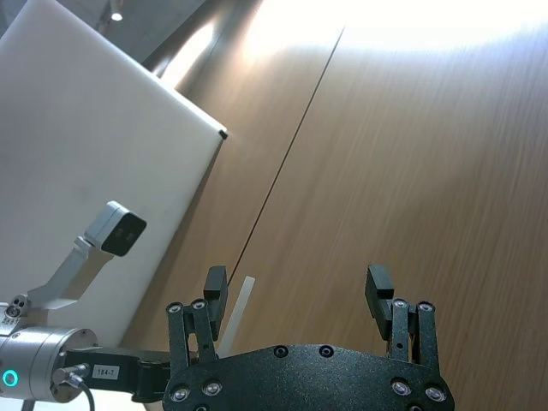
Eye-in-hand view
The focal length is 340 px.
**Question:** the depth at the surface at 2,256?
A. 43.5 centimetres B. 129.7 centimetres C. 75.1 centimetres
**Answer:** C.

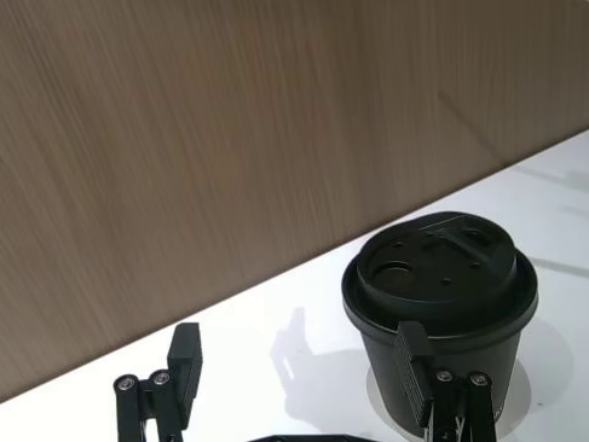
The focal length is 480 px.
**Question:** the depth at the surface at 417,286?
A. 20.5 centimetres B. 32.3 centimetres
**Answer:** A.

